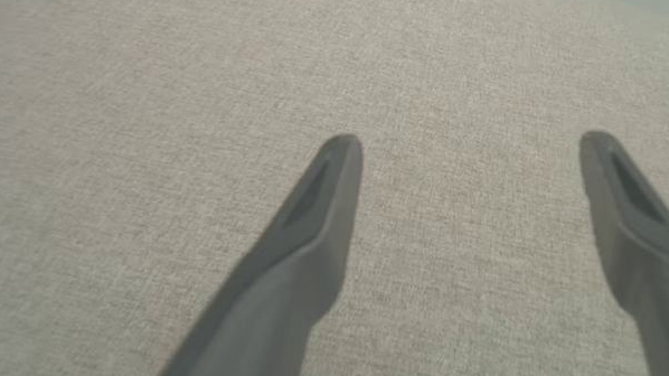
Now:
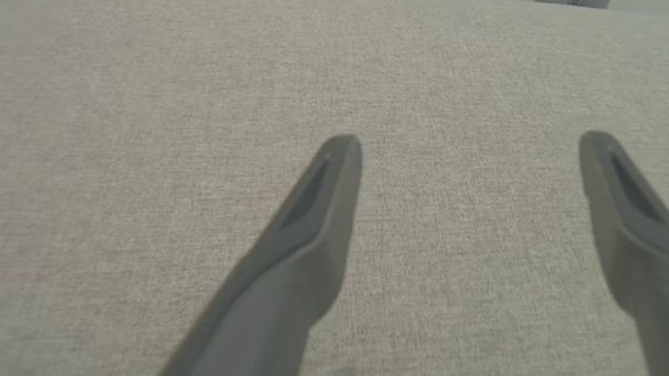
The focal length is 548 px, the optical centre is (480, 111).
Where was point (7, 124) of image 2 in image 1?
[361, 23]
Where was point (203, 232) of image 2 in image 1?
[488, 113]
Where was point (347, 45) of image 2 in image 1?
[573, 24]
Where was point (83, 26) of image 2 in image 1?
out of view
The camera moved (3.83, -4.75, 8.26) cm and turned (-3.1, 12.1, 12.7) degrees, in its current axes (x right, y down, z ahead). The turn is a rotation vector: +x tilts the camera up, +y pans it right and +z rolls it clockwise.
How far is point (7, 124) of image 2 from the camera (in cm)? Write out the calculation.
Same point in image 1: (361, 23)
Lens distortion: too large to triangulate
Depth by eye: about 20.0 cm
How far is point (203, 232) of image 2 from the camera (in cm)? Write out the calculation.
Same point in image 1: (488, 113)
Lens distortion: small
With the camera's turn undone = (488, 113) rotated by (3.1, -12.1, -12.7) degrees = (369, 94)
Disparity in x = 369 - 203 = 166 px
Pixels from centre = 369 - 480 = -111 px
Depth = (focal length * move right - pixels from centre * move ahead) / disparity = (548 * 3.83 - (-111) * 8.26) / 166 = (2098.84 - (-916.86)) / 166 = 3015.7 / 166 = 18.2 cm
